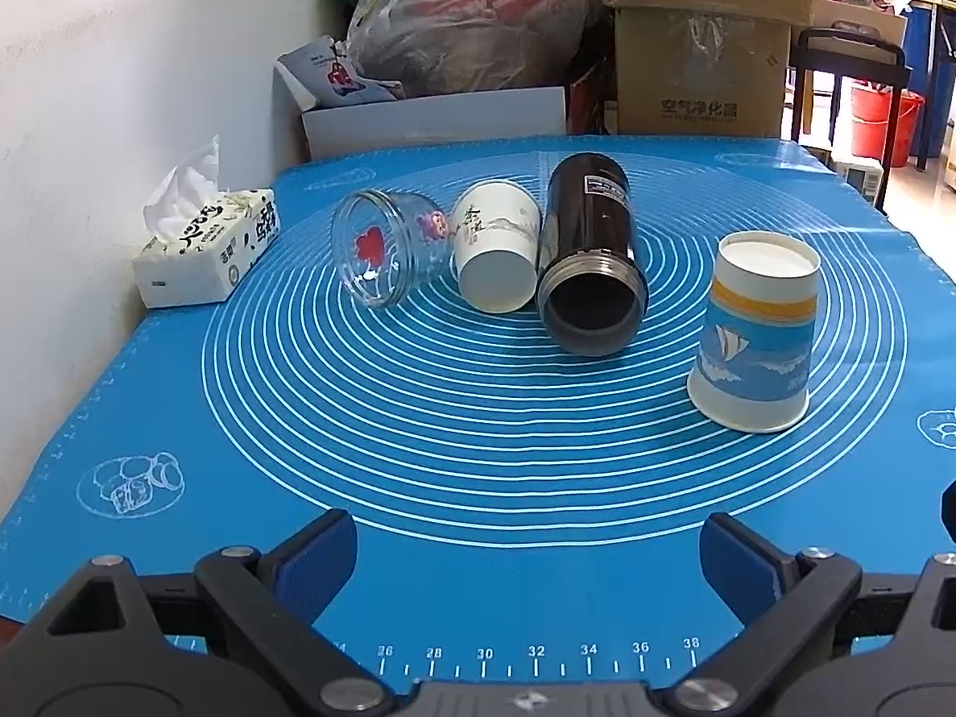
Locate a tissue box and estimate the distance from the camera (meters). (Use 'can't see it' if it's out of view.) (206, 246), 0.411 m
Give a pixel on a black flask, and its distance along the optical axis in meters. (Use 'can't see it' if it's out of view.) (590, 254), 0.321 m
Tell me if the white paper cup at pixel (496, 246) would slide into a 0.029 m opening without touching the sides. (Use 'can't see it' if it's out of view.) No
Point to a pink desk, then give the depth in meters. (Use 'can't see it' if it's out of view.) can't see it
